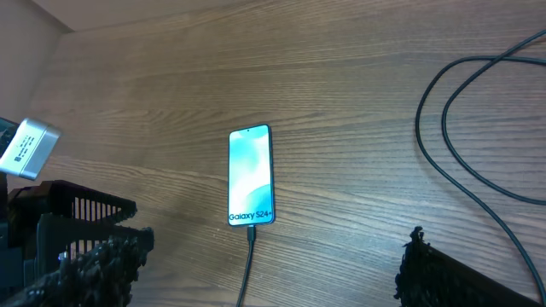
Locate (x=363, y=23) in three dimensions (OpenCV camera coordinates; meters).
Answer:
(0.155, -0.214, 0.458)

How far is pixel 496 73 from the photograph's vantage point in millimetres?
358

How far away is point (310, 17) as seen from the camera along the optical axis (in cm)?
50.5

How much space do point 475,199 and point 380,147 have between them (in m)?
0.124

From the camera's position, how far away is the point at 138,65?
0.650 metres

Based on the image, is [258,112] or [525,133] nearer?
[525,133]

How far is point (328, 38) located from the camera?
0.474 m

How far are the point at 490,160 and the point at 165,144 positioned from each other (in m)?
0.510

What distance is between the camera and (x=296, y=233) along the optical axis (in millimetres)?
388

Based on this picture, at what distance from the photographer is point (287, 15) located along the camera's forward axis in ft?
1.732

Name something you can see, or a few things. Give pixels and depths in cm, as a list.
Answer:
- phone (251, 177): 43.4 cm

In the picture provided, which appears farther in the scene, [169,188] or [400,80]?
[169,188]

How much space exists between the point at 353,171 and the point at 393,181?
5.3 centimetres

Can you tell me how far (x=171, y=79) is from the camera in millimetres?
590

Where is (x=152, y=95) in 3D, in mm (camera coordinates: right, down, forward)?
(-255, -123, 596)

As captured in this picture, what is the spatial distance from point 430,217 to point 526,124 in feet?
0.525

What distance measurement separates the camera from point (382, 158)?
37.7 cm

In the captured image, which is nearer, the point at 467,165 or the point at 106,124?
the point at 467,165
